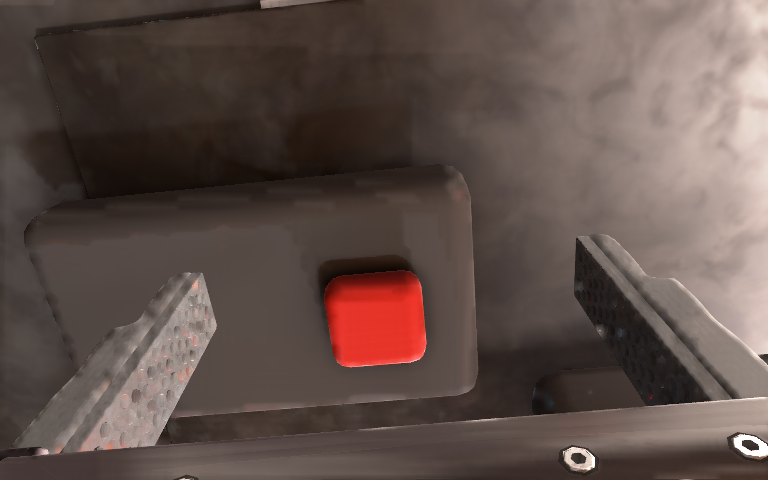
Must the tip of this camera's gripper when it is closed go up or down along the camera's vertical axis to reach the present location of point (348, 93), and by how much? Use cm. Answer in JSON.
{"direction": "up", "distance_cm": 10.4}

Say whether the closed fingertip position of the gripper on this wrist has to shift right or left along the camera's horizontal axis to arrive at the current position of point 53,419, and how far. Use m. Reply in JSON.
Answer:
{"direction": "left", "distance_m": 0.066}

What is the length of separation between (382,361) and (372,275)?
50mm

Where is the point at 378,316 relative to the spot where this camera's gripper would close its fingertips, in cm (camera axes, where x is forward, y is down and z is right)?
(12.9, 2.9, -0.5)

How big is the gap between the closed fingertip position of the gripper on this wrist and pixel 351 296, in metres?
0.128

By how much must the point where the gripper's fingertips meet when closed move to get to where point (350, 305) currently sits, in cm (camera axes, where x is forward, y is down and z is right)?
(12.7, 2.2, -2.0)

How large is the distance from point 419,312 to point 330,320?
1.95 inches

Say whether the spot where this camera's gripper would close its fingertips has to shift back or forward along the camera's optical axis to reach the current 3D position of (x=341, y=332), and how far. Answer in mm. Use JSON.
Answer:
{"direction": "forward", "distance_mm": 134}

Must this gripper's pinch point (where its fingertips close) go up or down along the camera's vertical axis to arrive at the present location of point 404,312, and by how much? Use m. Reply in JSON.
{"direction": "down", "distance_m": 0.026}

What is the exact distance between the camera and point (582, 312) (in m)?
0.393

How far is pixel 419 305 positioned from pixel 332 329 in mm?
51

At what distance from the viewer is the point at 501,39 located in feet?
1.047

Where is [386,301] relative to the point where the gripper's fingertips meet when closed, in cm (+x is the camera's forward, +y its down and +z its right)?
(12.6, 2.0, 0.0)

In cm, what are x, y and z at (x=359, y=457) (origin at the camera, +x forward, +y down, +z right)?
(7.1, 2.9, -0.3)

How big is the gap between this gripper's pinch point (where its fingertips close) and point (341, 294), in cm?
13.0

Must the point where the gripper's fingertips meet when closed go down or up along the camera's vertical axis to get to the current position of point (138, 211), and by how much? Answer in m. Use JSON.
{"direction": "up", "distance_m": 0.029}

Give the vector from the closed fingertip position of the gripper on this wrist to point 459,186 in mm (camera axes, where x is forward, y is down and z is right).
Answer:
(130, -42, 40)

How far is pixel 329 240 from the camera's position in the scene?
0.980 feet

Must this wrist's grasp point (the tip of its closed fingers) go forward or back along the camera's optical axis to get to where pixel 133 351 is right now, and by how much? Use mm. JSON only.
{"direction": "back", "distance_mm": 39}

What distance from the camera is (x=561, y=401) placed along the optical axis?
312mm
